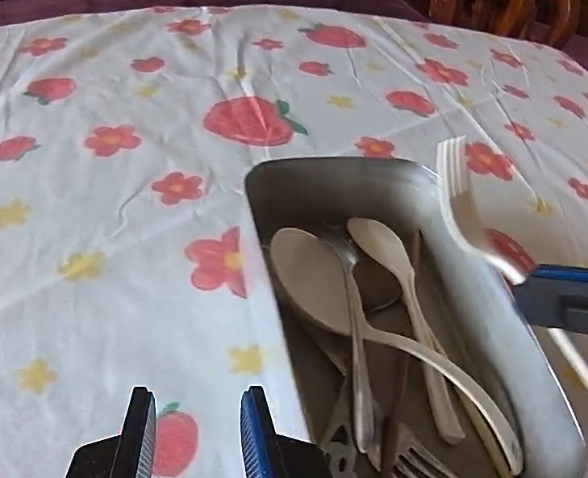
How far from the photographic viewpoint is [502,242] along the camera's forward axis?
1.128 feet

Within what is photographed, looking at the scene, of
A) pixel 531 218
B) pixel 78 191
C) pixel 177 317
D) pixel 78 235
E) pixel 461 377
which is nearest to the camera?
pixel 461 377

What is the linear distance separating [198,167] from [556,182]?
326 mm

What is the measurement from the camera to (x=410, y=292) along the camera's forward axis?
0.268 m

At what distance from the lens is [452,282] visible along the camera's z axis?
0.283 meters

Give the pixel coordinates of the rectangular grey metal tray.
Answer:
(543, 384)

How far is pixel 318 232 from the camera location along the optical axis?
31.0 cm

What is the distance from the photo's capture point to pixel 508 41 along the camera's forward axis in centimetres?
72.5

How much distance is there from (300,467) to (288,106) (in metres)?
0.377

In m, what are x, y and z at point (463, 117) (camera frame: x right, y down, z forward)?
(0.174, -0.123, 0.474)

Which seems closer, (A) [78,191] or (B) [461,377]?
(B) [461,377]

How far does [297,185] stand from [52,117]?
0.237 meters

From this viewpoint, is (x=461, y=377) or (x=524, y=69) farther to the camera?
(x=524, y=69)

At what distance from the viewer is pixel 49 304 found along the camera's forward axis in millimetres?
246

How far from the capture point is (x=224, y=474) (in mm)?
198

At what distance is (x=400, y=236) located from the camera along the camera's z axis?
0.323 metres

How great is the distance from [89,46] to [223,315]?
393 mm

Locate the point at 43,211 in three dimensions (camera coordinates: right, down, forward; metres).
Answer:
(-0.163, -0.020, 0.297)
